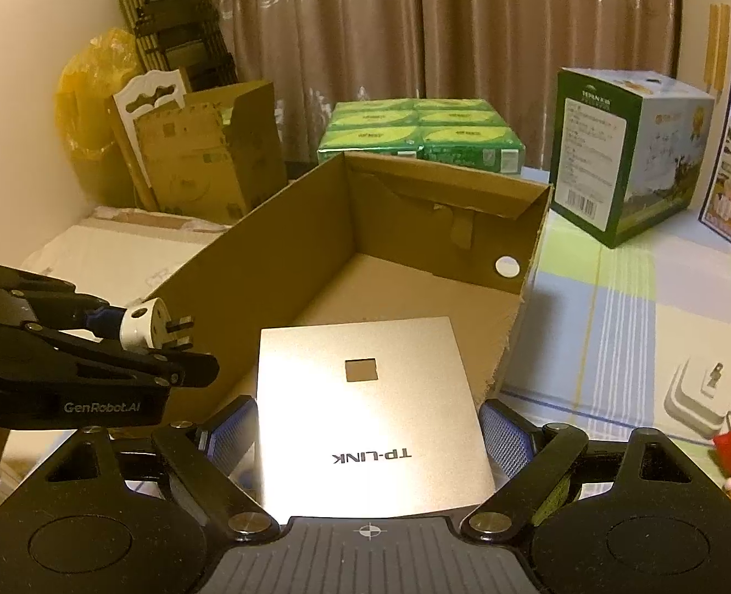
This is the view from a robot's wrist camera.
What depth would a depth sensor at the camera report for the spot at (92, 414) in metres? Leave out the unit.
0.117
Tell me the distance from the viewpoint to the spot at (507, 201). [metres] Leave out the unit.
0.342
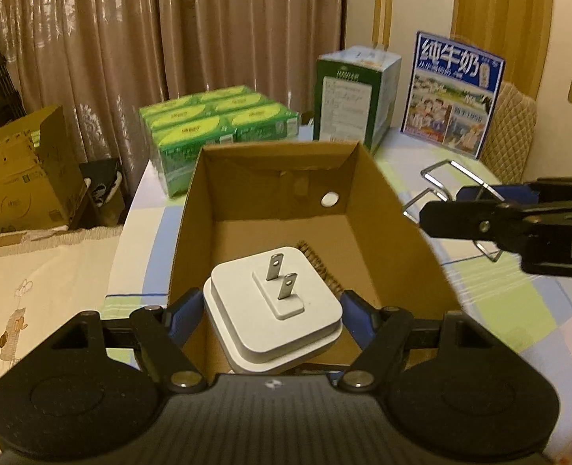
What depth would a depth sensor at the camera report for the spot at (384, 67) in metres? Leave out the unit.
0.456
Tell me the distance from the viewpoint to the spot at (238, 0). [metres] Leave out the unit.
1.040
